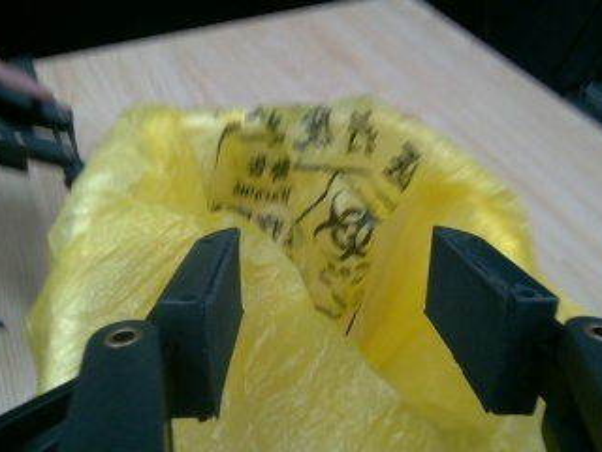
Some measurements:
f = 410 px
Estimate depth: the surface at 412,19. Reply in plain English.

Roughly 0.539 meters.

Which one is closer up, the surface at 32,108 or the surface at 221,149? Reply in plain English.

The nearer one is the surface at 221,149.

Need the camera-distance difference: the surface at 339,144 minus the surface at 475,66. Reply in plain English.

Looks like -0.342 meters.

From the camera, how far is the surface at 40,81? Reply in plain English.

Roughly 0.394 meters.

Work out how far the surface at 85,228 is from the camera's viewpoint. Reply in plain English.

Roughly 0.131 meters.

